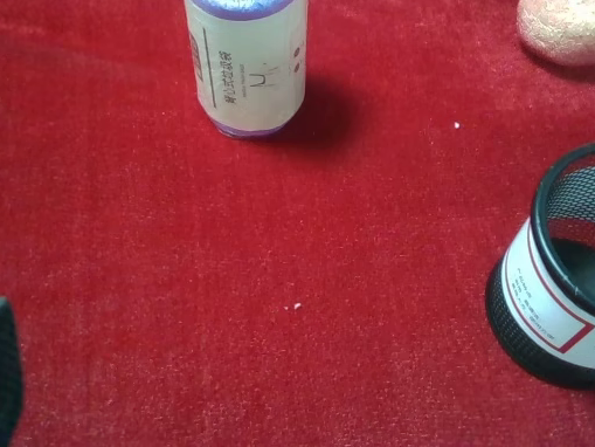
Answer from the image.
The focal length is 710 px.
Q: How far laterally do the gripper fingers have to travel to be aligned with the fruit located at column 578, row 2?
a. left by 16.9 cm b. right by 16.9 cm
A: b. right by 16.9 cm
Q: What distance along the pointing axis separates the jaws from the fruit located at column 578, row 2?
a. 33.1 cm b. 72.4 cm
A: a. 33.1 cm
